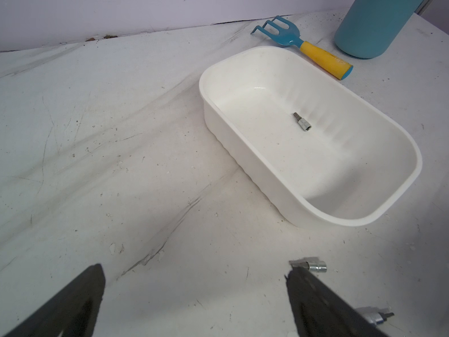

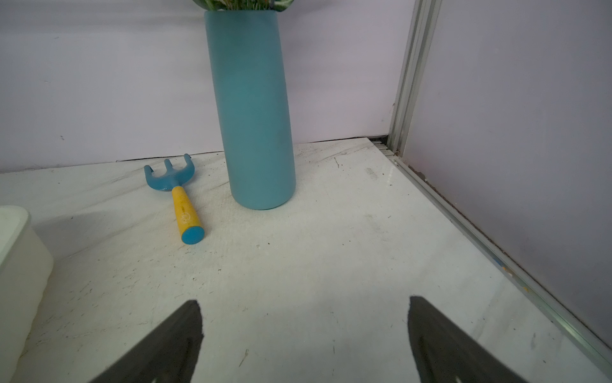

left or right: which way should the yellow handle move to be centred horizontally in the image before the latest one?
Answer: left
